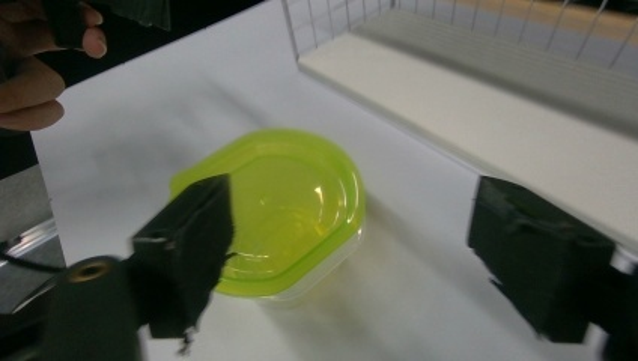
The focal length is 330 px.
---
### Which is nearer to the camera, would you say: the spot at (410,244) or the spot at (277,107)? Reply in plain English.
Of the spot at (277,107) and the spot at (410,244), the one nearer the lens is the spot at (410,244).

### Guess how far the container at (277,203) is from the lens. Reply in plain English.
In camera coordinates, the container at (277,203) has a depth of 17.9 cm.

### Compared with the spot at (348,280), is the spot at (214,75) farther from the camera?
Yes

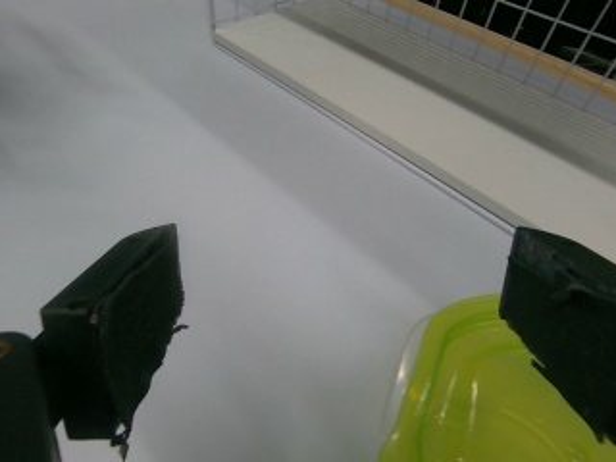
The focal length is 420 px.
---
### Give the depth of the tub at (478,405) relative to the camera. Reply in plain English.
The tub at (478,405) has a depth from the camera of 18.6 cm.

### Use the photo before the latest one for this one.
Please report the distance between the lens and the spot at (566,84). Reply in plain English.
The spot at (566,84) has a depth from the camera of 26.2 cm.

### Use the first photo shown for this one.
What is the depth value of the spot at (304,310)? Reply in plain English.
The distance between the lens and the spot at (304,310) is 19.2 cm.

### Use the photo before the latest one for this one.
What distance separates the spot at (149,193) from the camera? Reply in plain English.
Judging by eye, the spot at (149,193) is 27.6 cm from the camera.

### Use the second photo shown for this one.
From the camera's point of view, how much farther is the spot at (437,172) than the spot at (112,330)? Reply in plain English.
With the spot at (112,330) set to zero depth, the spot at (437,172) sits at 21.7 cm.

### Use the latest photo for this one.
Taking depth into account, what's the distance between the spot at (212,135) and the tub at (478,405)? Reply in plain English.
The distance from the spot at (212,135) to the tub at (478,405) is 23.7 cm.

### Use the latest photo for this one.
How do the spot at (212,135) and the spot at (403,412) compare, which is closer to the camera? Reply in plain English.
Comparing the spot at (212,135) with the spot at (403,412), the nearer to the camera is the spot at (403,412).

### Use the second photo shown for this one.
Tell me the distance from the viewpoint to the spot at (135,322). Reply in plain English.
The camera sees the spot at (135,322) at a depth of 7.1 cm.

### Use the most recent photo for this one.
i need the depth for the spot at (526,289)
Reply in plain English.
The camera is separated from the spot at (526,289) by 8.2 cm.

